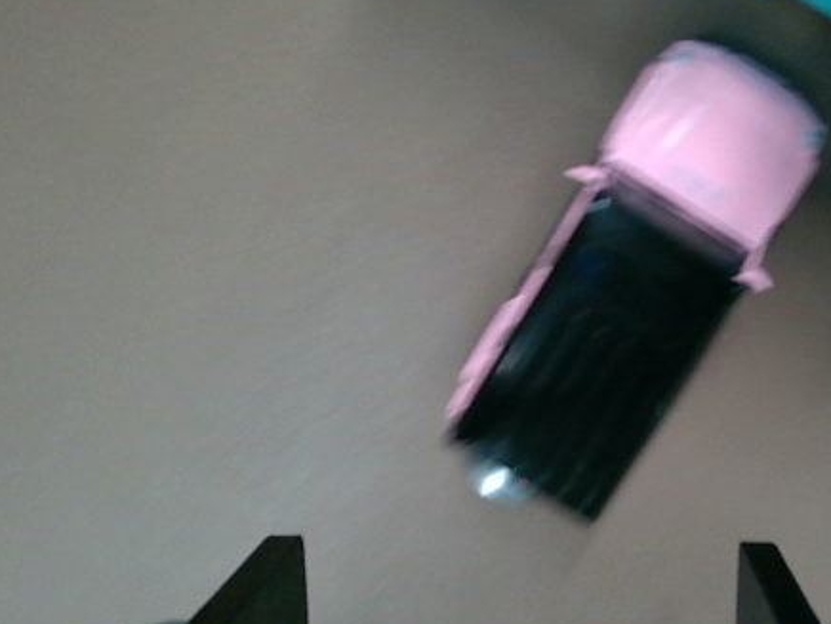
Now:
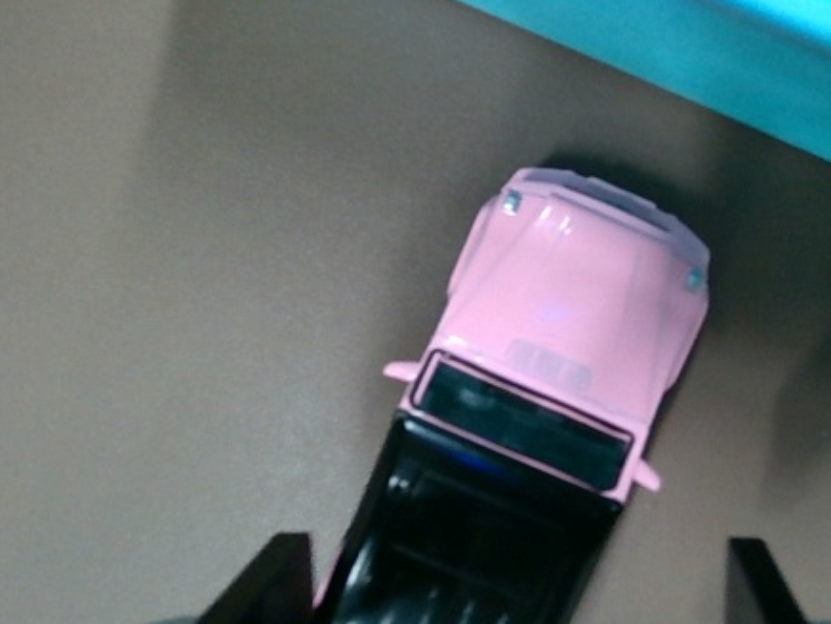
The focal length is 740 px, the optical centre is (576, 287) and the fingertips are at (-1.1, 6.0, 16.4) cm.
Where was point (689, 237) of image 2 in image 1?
[808, 108]
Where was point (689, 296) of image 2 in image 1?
[806, 153]
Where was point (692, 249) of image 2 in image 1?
[811, 117]
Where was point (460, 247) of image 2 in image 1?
[621, 99]
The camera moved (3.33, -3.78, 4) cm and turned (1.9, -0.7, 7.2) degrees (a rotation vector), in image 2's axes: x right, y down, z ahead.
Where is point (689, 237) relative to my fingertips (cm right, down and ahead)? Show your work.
Match in image 1: (808, 108)
Lens distortion: small
Without the rotation = (808, 108) rotated by (-1.9, 0.7, -7.2) degrees = (793, 105)
Parallax in y = 105 - 237 = -132 px
Pixels from centre = 105 - 287 = -182 px
Depth = (focal length · move down - pixels from centre · move ahead) / parallax = (740 · (-3.78) - (-182) · 4) / (-132) = (-2797.2 - (-728)) / (-132) = -2069.2 / (-132) = 15.7 cm
Right of the camera = (x - centre x) · depth / focal length = (689 - 576) · 15.7 / 740 = 2.4 cm
Down from the camera = (y - centre y) · depth / focal length = (237 - 287) · 15.7 / 740 = -1.1 cm
Offset = (right, down, depth) - fingertips = (2.4, -1.1, 15.7) - (-1.1, 6.0, 16.4) = (3.5, -7.1, -0.7) cm
Between the fingers? no
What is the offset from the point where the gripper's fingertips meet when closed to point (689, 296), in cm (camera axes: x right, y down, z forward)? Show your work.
Match in image 1: (806, 153)
Lens distortion: small
Without the rotation = (806, 153) rotated by (-1.9, 0.7, -7.2) degrees = (797, 149)
Parallax in y = 149 - 296 = -147 px
Pixels from centre = 149 - 287 = -138 px
Depth = (focal length · move down - pixels from centre · move ahead) / parallax = (740 · (-3.78) - (-138) · 4) / (-147) = (-2797.2 - (-552)) / (-147) = -2245.2 / (-147) = 15.3 cm
Right of the camera = (x - centre x) · depth / focal length = (689 - 576) · 15.3 / 740 = 2.3 cm
Down from the camera = (y - centre y) · depth / focal length = (296 - 287) · 15.3 / 740 = 0.2 cm
Offset = (right, down, depth) - fingertips = (2.3, 0.2, 15.3) - (-1.1, 6.0, 16.4) = (3.4, -5.8, -1.1) cm
Between the fingers? no
